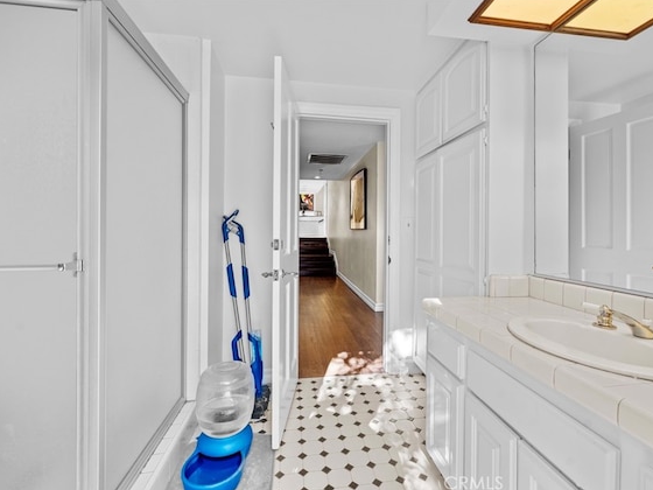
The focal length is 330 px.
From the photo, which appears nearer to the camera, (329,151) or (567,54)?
(567,54)

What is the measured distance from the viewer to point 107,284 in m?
1.20

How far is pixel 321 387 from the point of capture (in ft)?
7.57

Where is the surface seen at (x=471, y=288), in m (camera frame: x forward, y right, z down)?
(1.68, 0.77, 0.23)

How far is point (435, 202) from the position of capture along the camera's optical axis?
6.90 feet

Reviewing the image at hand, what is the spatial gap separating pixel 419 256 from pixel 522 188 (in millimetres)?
966

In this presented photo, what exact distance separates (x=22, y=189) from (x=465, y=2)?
1739 millimetres

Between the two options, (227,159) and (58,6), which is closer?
(58,6)

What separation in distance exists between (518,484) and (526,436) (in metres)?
0.15

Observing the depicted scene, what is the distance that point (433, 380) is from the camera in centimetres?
140

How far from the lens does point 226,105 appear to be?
93.7 inches

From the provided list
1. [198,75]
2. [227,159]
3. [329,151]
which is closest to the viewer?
[198,75]

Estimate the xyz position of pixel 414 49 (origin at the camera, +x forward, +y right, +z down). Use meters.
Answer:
(1.94, 0.53, -1.18)

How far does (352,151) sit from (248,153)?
2.67 metres

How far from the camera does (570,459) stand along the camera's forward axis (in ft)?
2.28

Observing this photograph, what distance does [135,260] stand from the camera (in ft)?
4.64

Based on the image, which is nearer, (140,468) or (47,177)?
(47,177)

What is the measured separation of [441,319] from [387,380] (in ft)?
4.42

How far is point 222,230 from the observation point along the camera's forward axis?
2.29 m

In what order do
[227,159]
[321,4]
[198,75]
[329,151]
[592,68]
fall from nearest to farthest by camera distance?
[592,68], [321,4], [198,75], [227,159], [329,151]

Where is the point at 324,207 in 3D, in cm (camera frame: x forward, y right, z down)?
(1070, -4, -124)

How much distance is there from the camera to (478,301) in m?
1.41

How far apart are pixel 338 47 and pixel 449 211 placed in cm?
119
